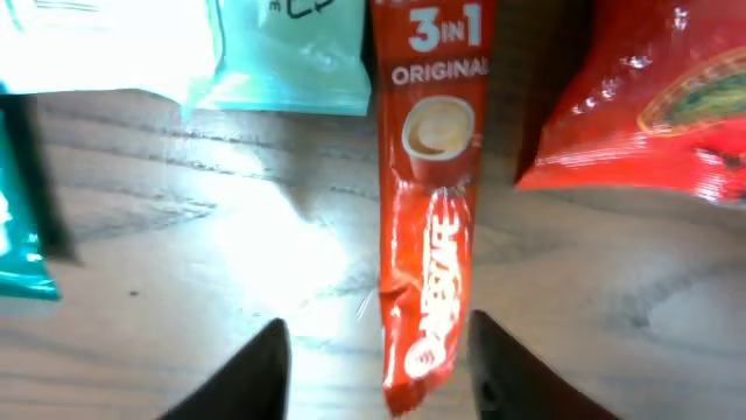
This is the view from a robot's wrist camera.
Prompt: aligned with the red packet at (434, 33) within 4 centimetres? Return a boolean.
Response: False

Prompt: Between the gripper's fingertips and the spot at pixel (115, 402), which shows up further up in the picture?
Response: The gripper's fingertips

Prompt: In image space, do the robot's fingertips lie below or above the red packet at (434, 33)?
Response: Below

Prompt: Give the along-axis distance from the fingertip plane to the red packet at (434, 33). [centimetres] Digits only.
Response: 1.7

